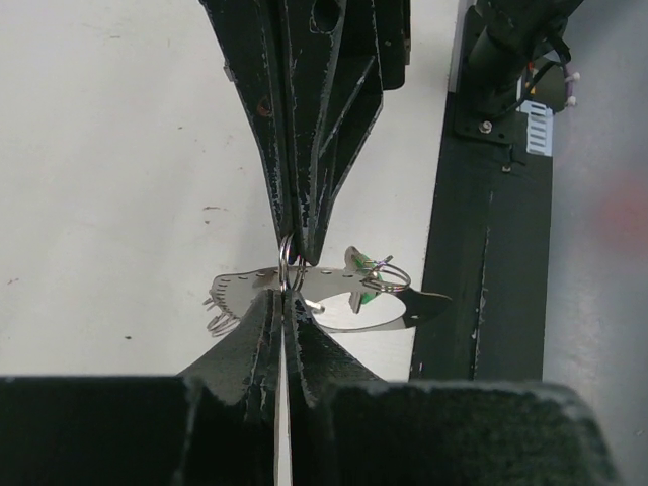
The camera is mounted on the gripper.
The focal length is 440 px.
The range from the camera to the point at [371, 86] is 7.0 inches.
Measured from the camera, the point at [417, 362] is 17.1 inches away.
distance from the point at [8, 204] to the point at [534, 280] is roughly 22.2 inches
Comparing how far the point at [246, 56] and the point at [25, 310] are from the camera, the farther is the point at [25, 310].
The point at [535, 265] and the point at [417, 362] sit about 6.5 inches from each other.
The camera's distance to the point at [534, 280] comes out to 18.6 inches.
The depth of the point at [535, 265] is 18.8 inches.
